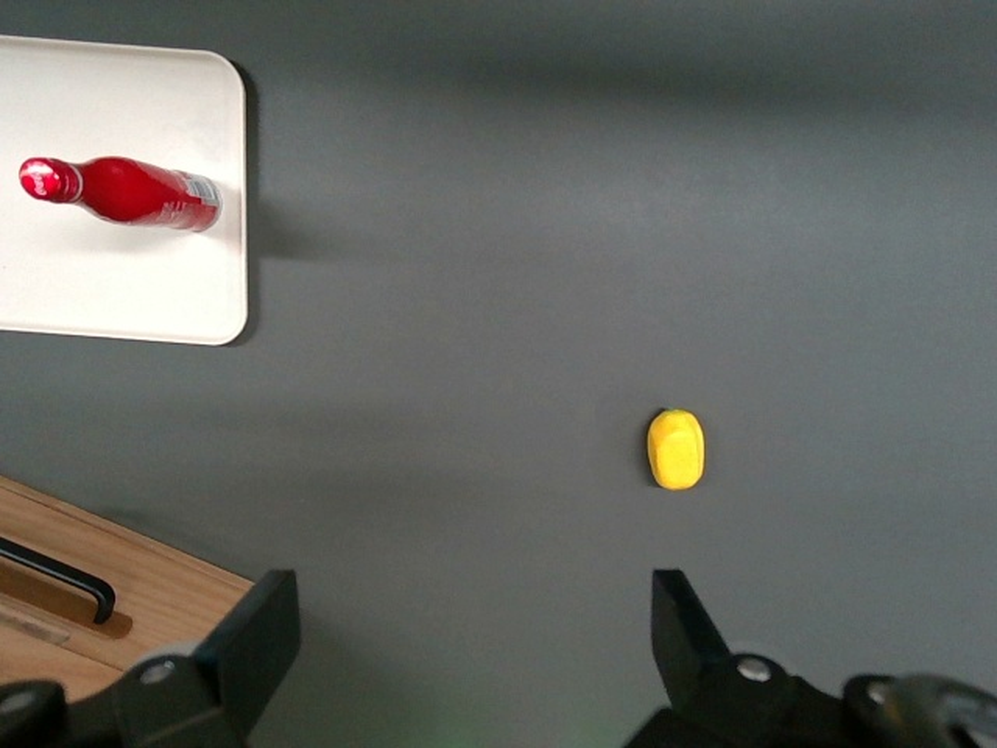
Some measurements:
estimated width of the coke bottle:
49 millimeters.
the cream-beige tray distance from lens:
580 millimeters.
the coke bottle depth (from camera):
437 millimeters.
